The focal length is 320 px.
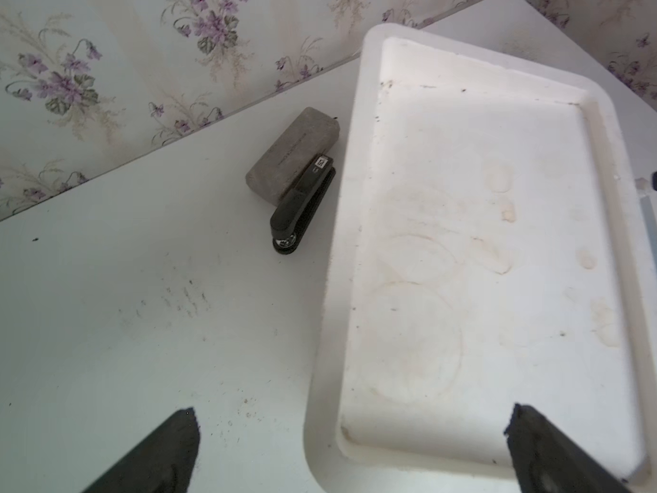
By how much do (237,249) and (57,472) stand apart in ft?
1.001

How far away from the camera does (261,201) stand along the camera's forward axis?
0.504 meters

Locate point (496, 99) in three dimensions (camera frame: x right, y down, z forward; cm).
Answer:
(13.4, -10.9, 24.2)

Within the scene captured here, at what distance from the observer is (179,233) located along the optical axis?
49.3cm

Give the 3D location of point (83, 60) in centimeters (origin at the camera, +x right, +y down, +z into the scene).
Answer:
(-31.2, -22.4, 43.9)

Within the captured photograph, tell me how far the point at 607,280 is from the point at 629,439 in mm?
83

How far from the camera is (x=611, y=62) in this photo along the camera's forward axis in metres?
0.617

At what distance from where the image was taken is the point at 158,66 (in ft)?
1.596

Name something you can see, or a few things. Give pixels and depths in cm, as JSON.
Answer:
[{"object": "white cabinet", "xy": [95, 342], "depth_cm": 44.3}]

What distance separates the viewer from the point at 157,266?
47.7 centimetres

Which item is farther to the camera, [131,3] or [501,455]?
[131,3]

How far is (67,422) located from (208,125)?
44.7 centimetres

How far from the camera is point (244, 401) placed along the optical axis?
0.405m

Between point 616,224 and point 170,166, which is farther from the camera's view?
point 170,166

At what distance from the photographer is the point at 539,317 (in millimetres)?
182

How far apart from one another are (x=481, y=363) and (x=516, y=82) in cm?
20.1

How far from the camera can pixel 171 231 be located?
49.4 centimetres

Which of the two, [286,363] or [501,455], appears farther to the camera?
[286,363]
